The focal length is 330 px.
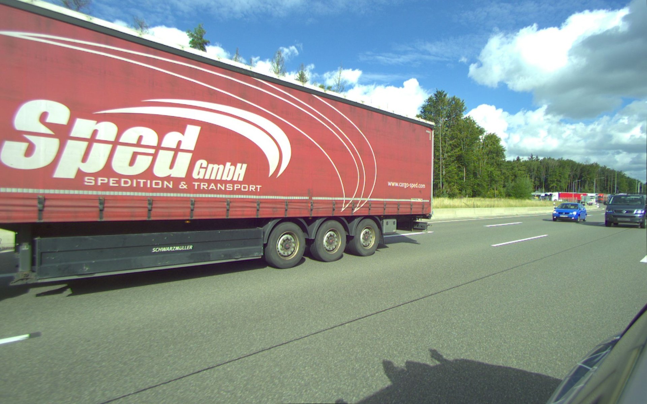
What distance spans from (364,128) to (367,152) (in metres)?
0.59

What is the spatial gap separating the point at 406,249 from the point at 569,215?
72.2 ft

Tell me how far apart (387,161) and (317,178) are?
2.64 metres

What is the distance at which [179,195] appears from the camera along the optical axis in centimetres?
590

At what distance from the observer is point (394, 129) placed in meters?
9.50

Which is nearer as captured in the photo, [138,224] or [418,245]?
[138,224]

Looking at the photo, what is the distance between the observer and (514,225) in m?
19.8

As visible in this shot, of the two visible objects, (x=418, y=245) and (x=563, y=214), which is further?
(x=563, y=214)

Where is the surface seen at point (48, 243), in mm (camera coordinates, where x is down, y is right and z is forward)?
(706, -4388, 5418)

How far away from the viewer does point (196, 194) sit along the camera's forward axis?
5.80 m

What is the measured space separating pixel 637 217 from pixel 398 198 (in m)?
19.1

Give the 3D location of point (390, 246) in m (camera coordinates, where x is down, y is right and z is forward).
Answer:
(1.46, 2.21, 10.39)

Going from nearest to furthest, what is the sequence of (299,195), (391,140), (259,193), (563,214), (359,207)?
(259,193)
(299,195)
(359,207)
(391,140)
(563,214)

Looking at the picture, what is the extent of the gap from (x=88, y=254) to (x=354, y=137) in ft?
19.7

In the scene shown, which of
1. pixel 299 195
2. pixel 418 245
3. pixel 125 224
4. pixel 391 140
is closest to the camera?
pixel 125 224

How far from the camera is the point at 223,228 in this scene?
6.53 meters

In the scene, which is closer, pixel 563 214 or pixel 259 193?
pixel 259 193

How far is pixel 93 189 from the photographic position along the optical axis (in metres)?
4.85

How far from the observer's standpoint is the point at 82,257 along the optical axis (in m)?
4.95

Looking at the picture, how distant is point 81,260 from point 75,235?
37cm

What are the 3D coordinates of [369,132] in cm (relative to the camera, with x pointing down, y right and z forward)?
(-165, 132, 879)

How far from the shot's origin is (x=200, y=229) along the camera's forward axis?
6.26 meters

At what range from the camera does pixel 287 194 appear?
7.10 metres
